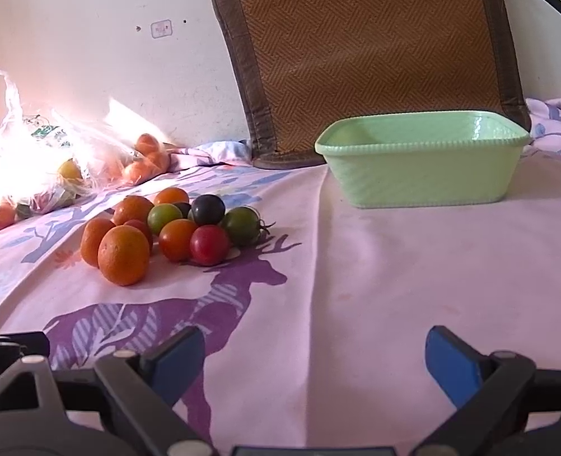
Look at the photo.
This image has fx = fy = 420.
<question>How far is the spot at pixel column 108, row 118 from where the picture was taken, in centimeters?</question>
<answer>63.4 centimeters</answer>
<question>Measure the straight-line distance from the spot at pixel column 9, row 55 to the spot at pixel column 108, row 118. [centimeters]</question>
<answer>26.1 centimeters</answer>
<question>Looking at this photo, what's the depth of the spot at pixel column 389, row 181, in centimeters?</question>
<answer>30.7 centimeters</answer>
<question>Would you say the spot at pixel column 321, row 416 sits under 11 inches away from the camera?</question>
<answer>Yes</answer>
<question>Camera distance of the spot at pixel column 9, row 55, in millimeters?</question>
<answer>605 millimeters</answer>
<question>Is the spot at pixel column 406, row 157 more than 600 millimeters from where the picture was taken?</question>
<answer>No</answer>
